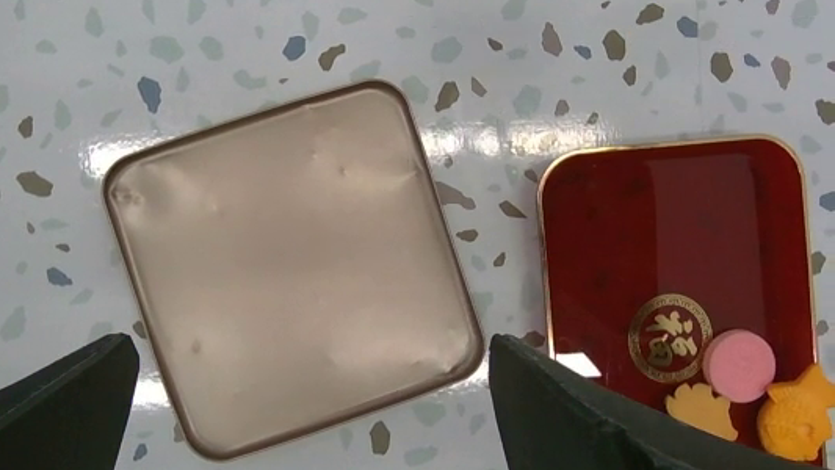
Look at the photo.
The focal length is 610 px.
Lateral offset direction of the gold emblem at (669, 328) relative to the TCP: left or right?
right

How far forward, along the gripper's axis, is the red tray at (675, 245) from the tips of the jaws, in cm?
17.1 centimetres

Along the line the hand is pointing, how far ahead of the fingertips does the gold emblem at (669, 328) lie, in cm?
13.2 centimetres

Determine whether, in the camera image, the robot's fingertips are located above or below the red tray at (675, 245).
below

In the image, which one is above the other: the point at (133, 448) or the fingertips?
the fingertips

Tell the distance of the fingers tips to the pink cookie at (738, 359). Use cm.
34.1 centimetres

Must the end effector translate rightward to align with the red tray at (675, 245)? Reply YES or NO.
YES

